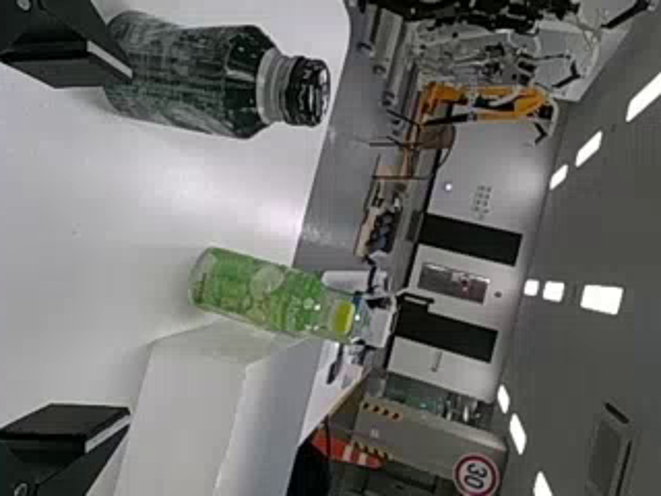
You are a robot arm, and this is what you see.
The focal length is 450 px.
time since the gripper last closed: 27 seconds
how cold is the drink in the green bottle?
can't tell from a photo

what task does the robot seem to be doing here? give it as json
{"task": "picking up or moving bottles on a white table"}

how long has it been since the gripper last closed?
it's been 27 seconds since the gripper last closed.

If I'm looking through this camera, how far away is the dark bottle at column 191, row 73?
242 mm.

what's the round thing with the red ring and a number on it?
it's a sign that looks like a 30 speed limit sign.

